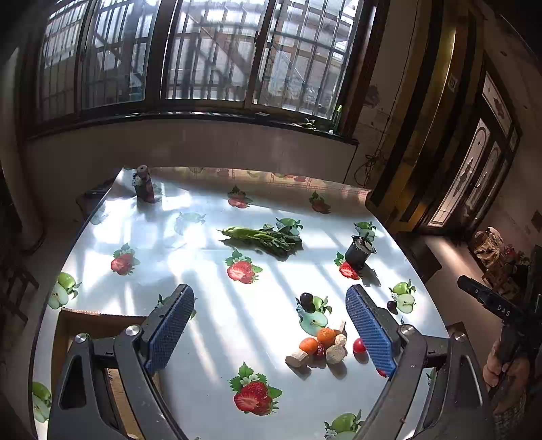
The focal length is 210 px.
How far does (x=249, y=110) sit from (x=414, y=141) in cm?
106.4

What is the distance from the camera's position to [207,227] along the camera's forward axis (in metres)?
0.498

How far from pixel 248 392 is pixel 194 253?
0.298 m

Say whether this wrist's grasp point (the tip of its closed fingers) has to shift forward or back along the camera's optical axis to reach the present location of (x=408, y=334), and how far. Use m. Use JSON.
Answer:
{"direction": "back", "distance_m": 0.067}

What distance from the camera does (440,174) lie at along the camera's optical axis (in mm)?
1092

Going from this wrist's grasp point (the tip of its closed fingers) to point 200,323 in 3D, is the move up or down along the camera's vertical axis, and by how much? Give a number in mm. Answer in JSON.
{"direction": "down", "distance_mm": 127}

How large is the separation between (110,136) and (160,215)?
0.947 metres

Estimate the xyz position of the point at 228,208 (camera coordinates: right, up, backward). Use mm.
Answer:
(-116, 54, -570)

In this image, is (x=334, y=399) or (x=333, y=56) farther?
(x=333, y=56)

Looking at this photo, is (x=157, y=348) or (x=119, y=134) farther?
(x=119, y=134)

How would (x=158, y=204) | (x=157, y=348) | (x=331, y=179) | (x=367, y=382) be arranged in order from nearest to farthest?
1. (x=157, y=348)
2. (x=367, y=382)
3. (x=158, y=204)
4. (x=331, y=179)

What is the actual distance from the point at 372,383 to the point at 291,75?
142.8 centimetres

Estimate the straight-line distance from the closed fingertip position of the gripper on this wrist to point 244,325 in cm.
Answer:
24.3

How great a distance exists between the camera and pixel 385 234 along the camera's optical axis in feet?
1.913

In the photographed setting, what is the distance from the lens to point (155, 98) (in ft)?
3.132

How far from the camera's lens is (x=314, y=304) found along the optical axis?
1.277ft

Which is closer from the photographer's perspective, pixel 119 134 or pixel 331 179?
pixel 119 134

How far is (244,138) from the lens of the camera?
3.670ft

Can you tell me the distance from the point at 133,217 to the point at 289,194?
0.470m

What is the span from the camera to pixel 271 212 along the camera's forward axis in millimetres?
594

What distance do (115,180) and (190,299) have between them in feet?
1.974

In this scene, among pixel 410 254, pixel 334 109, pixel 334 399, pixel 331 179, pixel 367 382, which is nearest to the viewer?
pixel 334 399

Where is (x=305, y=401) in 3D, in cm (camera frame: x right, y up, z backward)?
(5.4, -27.1, -23.9)

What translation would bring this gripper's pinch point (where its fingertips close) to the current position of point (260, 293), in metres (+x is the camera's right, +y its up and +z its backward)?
(-0.019, -0.092, -0.256)

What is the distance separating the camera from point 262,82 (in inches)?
40.44

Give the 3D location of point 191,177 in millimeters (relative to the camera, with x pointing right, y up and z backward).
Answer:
(-245, 157, -599)

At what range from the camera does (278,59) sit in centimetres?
93.2
